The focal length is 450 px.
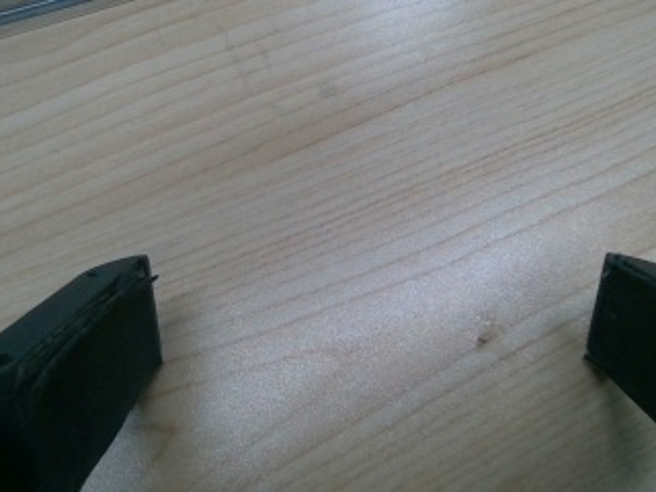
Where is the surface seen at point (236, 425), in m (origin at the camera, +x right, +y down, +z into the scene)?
(-0.019, 0.037, 0.092)

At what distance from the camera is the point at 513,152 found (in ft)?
0.399

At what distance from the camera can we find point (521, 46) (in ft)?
0.458

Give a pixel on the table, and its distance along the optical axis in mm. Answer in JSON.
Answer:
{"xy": [353, 206], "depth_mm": 115}

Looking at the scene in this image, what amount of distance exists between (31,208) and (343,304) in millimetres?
85

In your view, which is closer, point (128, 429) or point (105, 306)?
point (105, 306)

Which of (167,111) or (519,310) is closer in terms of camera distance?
(519,310)

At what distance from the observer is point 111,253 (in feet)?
0.359

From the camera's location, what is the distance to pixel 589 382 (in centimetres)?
9.5

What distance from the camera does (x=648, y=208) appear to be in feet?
0.372

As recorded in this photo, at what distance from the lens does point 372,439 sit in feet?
0.298

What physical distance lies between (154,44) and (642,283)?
0.145 m

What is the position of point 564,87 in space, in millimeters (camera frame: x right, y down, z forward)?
(70, -47, 132)

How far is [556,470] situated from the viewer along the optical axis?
0.088 m

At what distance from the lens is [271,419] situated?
3.65 inches

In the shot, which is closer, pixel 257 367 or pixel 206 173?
pixel 257 367

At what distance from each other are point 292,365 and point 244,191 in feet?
0.155

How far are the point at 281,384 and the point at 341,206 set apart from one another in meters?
0.046
